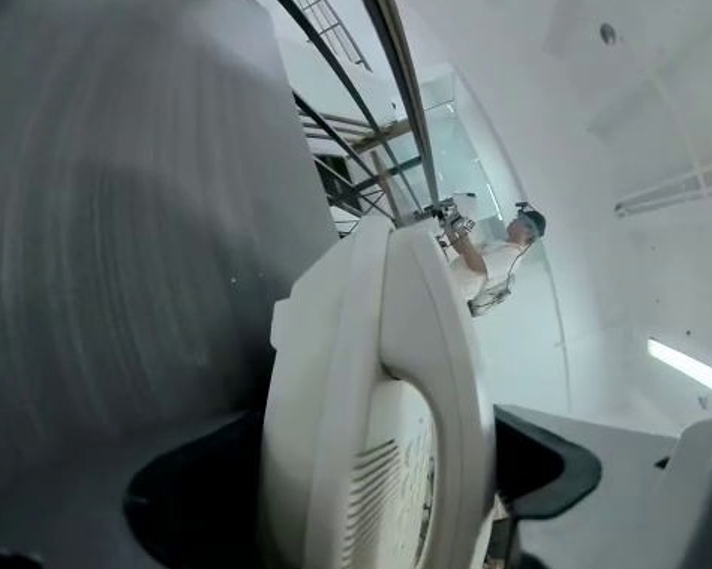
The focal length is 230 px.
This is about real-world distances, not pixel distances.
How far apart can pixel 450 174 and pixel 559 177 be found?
7.659 feet

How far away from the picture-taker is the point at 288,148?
212 millimetres

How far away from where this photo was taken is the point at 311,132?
2580mm

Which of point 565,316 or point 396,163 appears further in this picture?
point 565,316

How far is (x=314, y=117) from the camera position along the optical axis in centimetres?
78.5

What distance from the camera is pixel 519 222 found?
128.6cm

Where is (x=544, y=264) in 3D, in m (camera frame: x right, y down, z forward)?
(2.444, -0.304, 2.397)

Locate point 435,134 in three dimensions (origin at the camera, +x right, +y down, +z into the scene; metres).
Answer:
(1.634, -3.256, 4.221)

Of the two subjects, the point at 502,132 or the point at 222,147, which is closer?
the point at 222,147

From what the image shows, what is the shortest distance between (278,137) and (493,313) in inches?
125.79

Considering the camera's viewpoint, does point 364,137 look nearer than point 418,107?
No

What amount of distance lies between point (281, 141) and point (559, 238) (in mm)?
3362

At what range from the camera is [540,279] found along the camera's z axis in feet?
7.91

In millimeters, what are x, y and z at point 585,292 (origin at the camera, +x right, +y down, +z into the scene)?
(2959, 55, 2120)

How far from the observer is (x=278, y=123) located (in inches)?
8.18

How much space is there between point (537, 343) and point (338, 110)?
392.8cm

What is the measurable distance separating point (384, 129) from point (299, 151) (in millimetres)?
3506

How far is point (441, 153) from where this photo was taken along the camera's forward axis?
4231mm

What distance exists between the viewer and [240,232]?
0.13 meters

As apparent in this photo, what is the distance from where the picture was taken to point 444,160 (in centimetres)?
422.5

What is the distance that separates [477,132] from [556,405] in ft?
15.89

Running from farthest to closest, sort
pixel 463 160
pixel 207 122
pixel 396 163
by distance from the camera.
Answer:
pixel 463 160 → pixel 396 163 → pixel 207 122

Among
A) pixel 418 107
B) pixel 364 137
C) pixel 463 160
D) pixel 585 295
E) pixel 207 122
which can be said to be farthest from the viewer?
pixel 463 160
